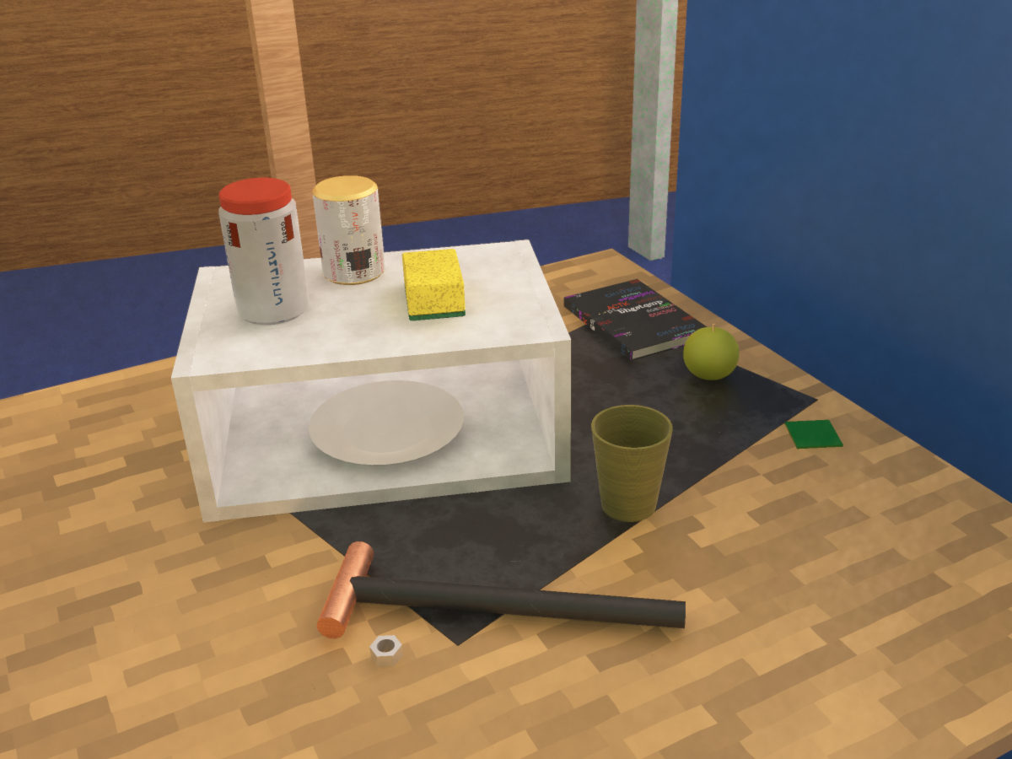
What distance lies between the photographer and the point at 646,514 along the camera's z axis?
1116 millimetres

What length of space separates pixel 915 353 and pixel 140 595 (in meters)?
0.999

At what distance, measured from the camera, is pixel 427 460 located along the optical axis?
1.194m

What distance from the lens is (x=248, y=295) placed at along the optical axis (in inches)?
43.93

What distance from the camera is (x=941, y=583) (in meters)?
1.024

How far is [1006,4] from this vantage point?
1128 mm

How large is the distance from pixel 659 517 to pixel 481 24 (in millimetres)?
3237

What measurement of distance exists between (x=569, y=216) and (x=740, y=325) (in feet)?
8.802

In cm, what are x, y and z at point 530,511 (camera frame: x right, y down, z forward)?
(2.7, 14.4, 113.8)

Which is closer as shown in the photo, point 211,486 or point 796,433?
point 211,486

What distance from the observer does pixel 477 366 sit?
4.520 ft

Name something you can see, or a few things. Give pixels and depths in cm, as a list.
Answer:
- plate [386, 422]: 125.8 cm
- book [633, 318]: 148.9 cm

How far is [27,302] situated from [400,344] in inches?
123.09

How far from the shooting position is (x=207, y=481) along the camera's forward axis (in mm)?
1111

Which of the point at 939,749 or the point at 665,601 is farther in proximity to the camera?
the point at 665,601

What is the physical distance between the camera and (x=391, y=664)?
3.110 ft

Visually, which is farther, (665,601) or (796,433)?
(796,433)

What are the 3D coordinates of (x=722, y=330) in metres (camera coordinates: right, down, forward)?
(0.280, -0.064, 1.348)
